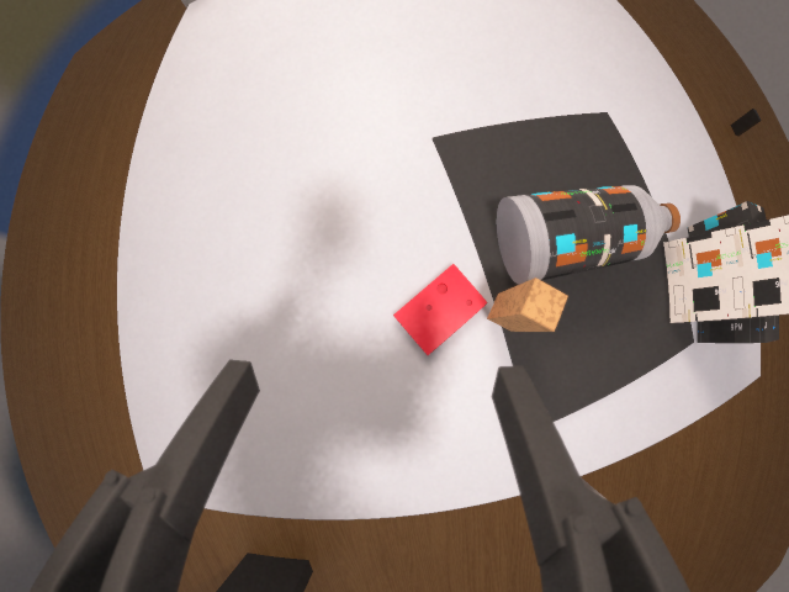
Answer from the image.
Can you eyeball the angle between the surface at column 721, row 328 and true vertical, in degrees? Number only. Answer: 0
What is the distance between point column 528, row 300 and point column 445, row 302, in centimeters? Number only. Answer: 9.3
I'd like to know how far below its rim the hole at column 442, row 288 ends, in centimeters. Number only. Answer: 0.5
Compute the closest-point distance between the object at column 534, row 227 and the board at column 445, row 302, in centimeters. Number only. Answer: 2.9
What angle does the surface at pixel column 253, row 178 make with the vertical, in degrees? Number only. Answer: 90
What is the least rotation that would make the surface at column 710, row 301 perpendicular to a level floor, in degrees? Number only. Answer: 26
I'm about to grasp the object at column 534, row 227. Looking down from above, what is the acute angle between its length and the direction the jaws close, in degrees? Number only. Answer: 11
